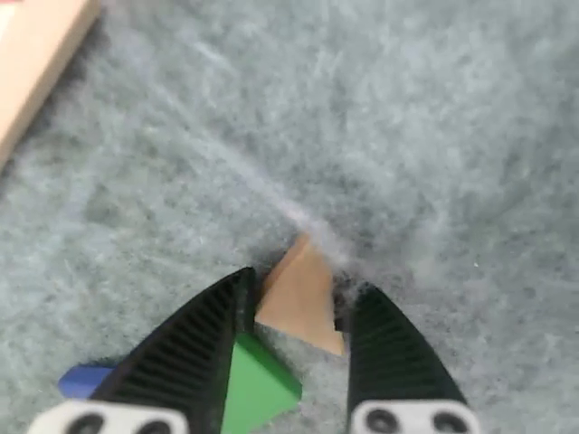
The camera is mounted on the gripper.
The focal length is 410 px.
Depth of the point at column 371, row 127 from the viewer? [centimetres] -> 9.6 centimetres
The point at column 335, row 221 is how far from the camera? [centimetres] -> 10.8 centimetres
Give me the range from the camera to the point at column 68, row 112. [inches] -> 3.9 inches
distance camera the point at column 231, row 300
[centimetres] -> 10.8 centimetres
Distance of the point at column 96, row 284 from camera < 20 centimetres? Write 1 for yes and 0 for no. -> 1
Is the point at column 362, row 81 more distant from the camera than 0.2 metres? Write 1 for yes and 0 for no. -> 0
